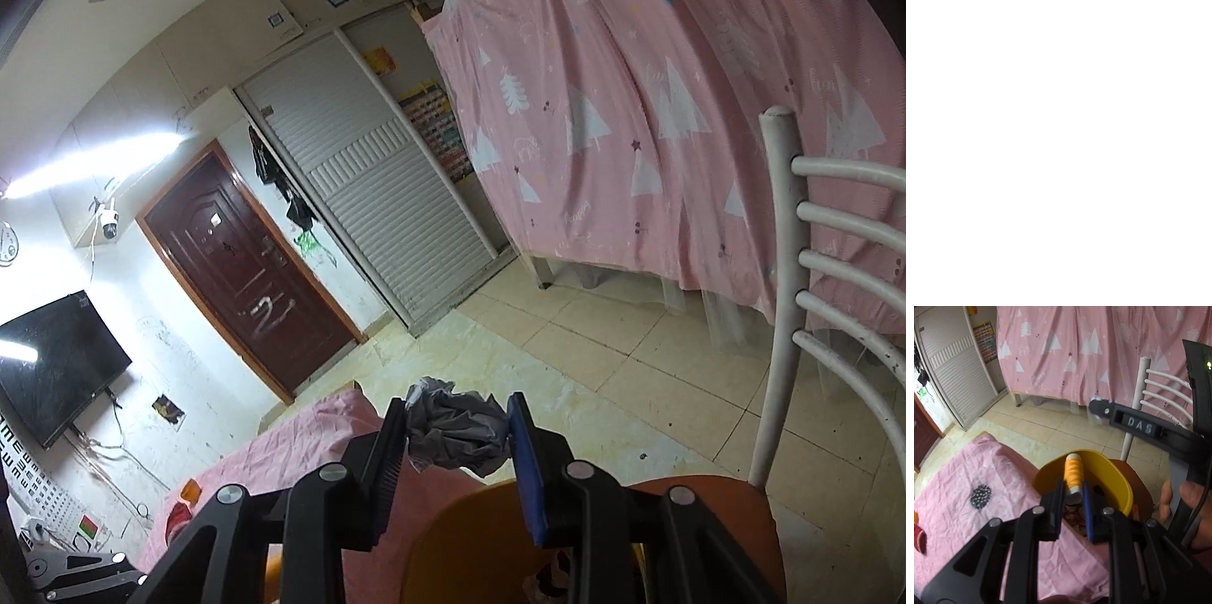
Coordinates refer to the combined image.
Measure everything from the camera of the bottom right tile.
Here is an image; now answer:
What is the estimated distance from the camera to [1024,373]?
123.3cm

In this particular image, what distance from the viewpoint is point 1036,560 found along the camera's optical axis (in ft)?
0.165

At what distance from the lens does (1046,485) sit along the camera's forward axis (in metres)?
0.388

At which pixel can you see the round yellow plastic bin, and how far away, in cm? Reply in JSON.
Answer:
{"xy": [1119, 475], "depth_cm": 32.4}

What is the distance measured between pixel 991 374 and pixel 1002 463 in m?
2.159

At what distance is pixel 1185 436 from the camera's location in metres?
0.063

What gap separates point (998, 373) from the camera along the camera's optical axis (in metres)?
1.802

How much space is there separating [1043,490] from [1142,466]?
35.41 inches

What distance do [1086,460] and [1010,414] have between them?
1572mm

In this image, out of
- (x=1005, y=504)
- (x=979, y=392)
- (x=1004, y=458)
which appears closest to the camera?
(x=1005, y=504)

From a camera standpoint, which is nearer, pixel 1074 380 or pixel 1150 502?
pixel 1150 502

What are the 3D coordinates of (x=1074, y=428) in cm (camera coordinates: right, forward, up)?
(10.9, 132.9, 25.5)

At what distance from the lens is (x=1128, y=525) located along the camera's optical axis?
0.064 metres

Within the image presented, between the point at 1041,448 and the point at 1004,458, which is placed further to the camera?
the point at 1041,448

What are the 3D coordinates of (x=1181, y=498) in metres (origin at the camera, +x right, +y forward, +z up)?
(0.114, 0.096, -0.044)

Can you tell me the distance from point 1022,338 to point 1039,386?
54.3 cm

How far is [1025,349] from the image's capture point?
1.024 meters

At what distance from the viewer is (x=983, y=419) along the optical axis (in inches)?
69.67

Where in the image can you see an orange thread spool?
(1073,471)
